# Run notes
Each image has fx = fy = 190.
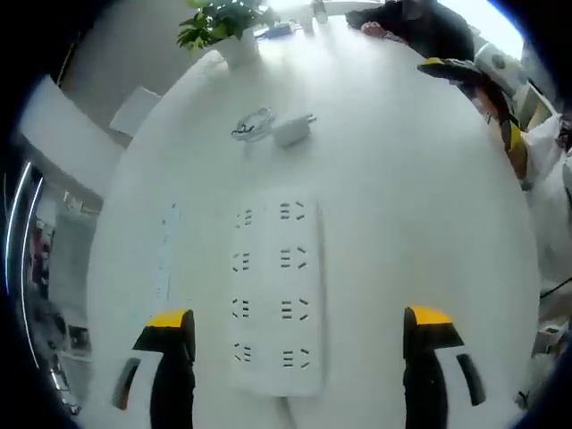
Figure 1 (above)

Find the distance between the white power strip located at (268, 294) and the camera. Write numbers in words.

sixteen centimetres

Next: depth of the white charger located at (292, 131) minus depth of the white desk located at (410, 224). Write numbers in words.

six centimetres

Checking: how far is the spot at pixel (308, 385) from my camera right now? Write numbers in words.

twelve centimetres

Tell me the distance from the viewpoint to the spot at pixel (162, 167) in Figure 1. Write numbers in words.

thirty-five centimetres

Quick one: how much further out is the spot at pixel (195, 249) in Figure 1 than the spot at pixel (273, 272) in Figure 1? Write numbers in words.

seven centimetres

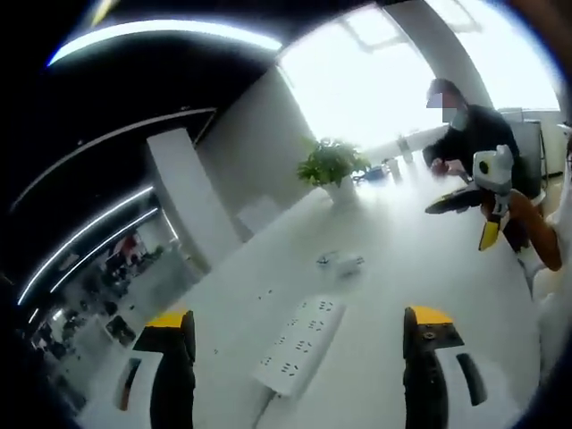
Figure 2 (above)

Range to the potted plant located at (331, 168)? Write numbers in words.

eighty-one centimetres

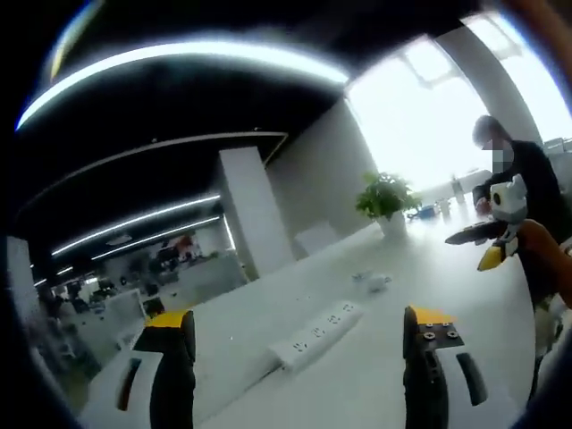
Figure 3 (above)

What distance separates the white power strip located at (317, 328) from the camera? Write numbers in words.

thirty-two centimetres

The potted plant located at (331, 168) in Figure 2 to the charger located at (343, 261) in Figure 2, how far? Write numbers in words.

fifty-two centimetres

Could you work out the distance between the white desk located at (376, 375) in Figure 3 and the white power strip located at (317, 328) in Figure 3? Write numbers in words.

sixteen centimetres

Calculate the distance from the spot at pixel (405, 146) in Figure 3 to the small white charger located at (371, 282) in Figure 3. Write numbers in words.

two hundred one centimetres

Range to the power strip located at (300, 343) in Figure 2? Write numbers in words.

twenty-six centimetres

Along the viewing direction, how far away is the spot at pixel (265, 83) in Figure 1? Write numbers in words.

thirty-five centimetres

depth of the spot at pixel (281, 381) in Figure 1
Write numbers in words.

thirteen centimetres

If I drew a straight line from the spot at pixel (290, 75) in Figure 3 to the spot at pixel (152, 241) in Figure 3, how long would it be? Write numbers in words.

four hundred forty centimetres

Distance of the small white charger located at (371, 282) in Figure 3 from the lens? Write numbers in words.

forty-four centimetres

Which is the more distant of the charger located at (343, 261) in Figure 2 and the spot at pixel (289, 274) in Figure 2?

the spot at pixel (289, 274) in Figure 2

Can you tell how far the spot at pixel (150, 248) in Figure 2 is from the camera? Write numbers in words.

three hundred thirty-nine centimetres

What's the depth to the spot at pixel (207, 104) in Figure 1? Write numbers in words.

forty centimetres

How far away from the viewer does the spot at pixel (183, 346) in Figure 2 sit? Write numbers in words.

six centimetres

